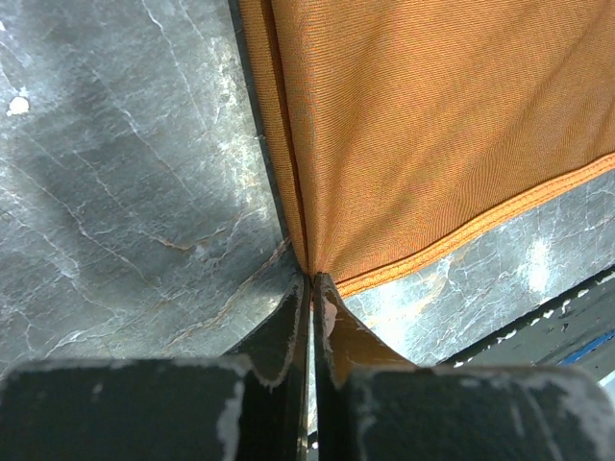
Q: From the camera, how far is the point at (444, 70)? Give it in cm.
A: 14.2
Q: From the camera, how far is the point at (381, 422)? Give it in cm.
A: 3.0
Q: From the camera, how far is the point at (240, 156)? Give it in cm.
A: 12.3
